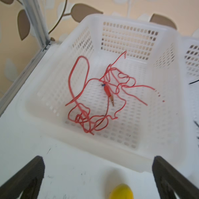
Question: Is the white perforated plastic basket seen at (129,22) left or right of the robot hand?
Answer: Right

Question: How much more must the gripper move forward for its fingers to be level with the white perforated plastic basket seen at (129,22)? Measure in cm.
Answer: 32 cm

